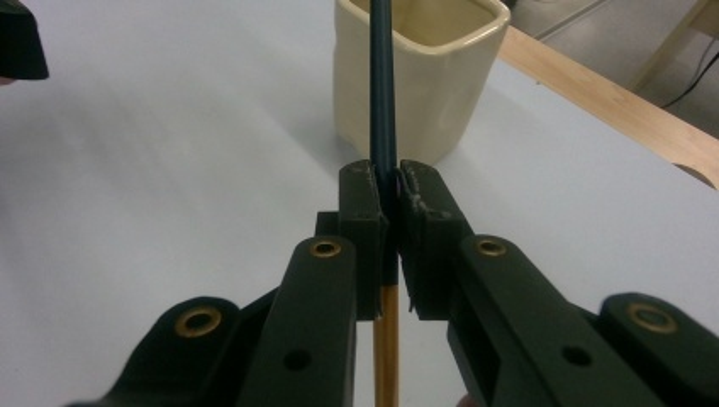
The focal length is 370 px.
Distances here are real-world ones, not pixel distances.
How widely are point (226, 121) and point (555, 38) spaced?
1.89m

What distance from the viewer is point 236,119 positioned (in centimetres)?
29.6

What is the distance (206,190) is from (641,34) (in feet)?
7.48

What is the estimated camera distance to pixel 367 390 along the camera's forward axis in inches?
7.53

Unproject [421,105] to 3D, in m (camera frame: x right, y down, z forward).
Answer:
(0.035, -0.055, 0.204)

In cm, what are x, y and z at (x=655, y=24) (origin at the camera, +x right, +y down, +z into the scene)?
(149.6, -90.7, 184.0)

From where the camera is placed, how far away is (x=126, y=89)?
31.1cm

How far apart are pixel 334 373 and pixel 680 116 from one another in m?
1.92

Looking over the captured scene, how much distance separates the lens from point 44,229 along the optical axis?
0.761 feet

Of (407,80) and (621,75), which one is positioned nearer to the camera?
(407,80)

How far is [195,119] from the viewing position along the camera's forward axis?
11.60 inches

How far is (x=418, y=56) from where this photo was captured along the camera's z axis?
7.13 inches

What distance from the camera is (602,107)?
371 mm

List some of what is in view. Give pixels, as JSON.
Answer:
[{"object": "dark pencil", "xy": [380, 83]}]

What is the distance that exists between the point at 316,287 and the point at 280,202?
0.641 feet

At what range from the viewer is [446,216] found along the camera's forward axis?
81 millimetres

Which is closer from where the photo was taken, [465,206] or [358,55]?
[358,55]

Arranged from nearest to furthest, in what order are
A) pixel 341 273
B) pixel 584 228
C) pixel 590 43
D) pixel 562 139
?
pixel 341 273 < pixel 584 228 < pixel 562 139 < pixel 590 43
